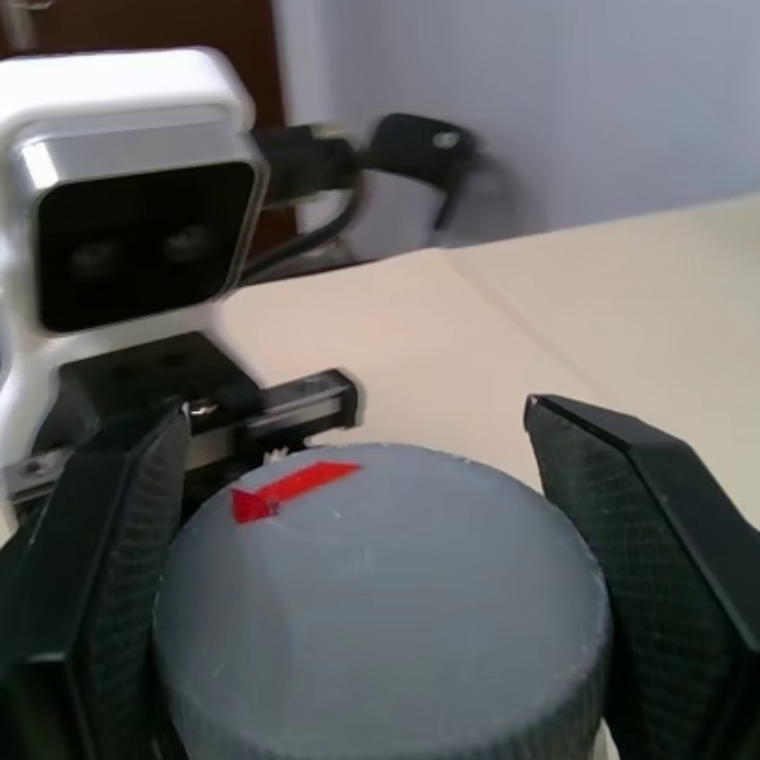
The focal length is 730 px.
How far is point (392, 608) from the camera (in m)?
0.07
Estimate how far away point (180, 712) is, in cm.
6.8
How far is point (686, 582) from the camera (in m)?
0.06
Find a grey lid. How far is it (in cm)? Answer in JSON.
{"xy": [380, 607], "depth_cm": 7.3}
